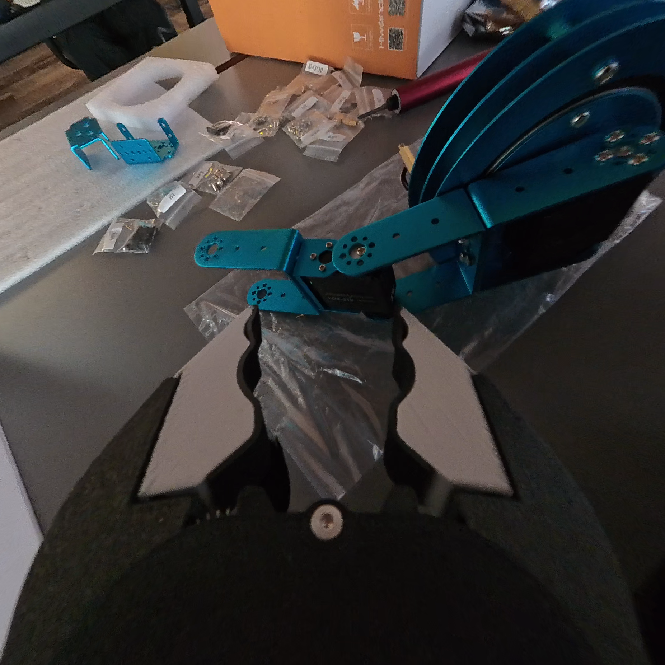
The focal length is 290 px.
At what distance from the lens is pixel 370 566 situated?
46 millimetres

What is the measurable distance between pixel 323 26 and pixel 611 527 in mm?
468

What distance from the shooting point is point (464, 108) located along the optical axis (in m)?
0.12

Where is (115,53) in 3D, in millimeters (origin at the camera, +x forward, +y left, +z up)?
(1268, 953, 1218)

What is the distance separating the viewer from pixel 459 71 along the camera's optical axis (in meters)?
0.27

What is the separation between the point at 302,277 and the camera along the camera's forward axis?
0.15 metres

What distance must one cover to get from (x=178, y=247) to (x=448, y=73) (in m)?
0.29

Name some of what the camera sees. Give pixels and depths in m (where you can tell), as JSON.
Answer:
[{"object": "white foam block", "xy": [150, 91]}, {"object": "blue end bracket", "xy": [281, 298], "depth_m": 0.204}, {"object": "clear plastic bag", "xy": [322, 382]}, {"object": "blue metal arm assembly", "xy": [415, 229], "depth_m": 0.127}, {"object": "grey table", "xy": [98, 345], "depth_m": 0.220}, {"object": "white sheet", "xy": [31, 214], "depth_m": 0.300}]

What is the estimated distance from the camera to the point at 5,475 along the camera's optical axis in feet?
0.61

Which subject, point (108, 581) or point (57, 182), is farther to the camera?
point (57, 182)

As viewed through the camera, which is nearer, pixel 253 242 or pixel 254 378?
pixel 254 378

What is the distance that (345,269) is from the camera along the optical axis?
0.13m

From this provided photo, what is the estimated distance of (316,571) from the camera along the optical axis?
0.04 meters

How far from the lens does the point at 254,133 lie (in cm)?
30.0

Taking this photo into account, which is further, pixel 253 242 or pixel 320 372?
pixel 320 372

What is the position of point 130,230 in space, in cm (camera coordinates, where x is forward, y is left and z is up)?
(26.8, 18.8, 9.5)

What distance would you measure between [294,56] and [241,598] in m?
0.49

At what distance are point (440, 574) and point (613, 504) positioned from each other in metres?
0.15
